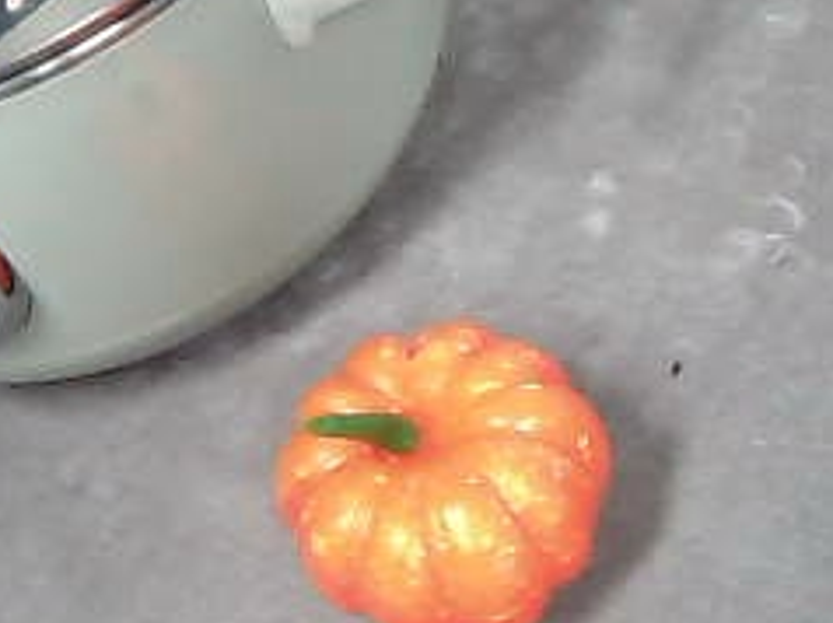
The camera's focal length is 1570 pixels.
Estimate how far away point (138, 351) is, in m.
0.457
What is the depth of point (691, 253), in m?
0.450
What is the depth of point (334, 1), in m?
0.383
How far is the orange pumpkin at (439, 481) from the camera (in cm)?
37.9
